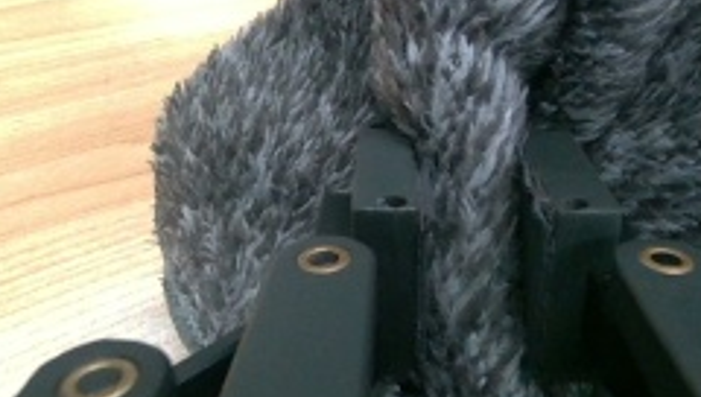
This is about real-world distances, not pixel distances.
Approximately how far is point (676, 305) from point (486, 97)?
0.04 meters

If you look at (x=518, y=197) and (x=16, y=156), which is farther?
(x=16, y=156)

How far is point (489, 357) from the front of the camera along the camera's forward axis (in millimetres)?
88

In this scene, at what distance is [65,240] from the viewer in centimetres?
19.4

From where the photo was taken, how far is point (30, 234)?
19.4 cm

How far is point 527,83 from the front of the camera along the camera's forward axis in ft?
0.32

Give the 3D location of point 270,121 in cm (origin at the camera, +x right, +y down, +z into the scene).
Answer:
(-1.4, -1.4, 11.9)

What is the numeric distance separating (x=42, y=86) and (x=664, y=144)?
19.5 centimetres

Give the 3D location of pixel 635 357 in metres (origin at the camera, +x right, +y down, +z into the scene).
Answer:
(0.031, 0.017, 0.066)

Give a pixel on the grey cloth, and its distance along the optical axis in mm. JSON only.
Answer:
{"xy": [614, 13], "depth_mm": 89}

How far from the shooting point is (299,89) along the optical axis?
119mm

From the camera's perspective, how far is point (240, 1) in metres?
0.25

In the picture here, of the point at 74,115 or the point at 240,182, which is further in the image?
the point at 74,115

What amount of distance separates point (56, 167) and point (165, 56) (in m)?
0.05

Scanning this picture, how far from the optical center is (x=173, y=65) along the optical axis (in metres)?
0.23

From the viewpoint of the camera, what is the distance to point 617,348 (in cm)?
7.3

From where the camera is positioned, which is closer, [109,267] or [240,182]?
[240,182]

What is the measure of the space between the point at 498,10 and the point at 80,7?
0.19m
